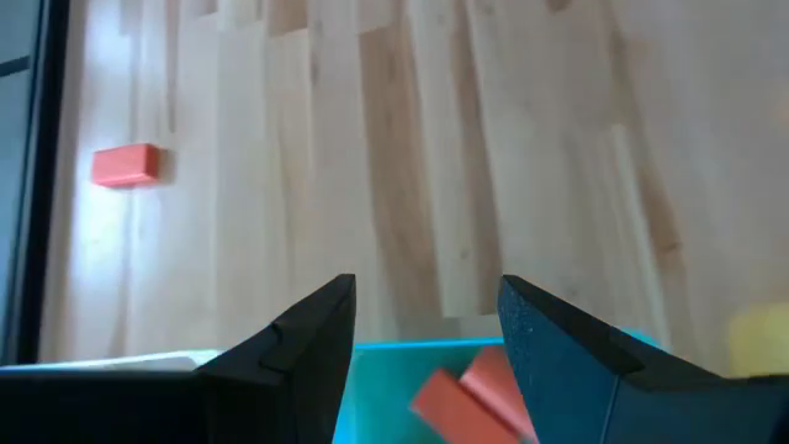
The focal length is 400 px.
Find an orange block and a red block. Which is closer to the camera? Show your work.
Orange block: at (125, 164), depth ≈ 34.7 cm
Red block: at (488, 381), depth ≈ 22.9 cm
Compare the depths: 22.9 < 34.7
Closer to the camera: red block
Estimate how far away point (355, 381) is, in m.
0.276
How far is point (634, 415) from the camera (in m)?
0.057
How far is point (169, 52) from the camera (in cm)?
37.7
